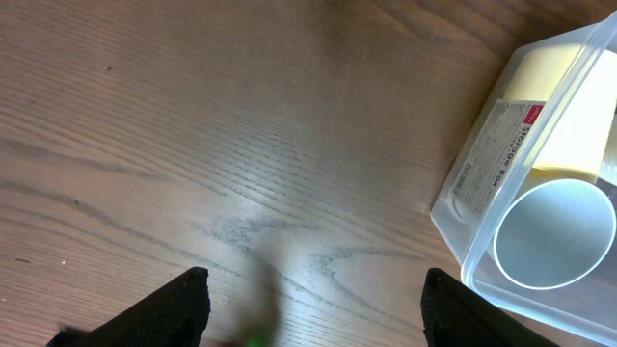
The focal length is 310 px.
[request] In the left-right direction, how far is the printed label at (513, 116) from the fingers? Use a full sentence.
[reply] The lateral offset of the printed label at (513, 116) from the gripper fingertips is 137 mm to the right.
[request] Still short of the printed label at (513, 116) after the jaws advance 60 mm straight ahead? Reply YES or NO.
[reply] YES
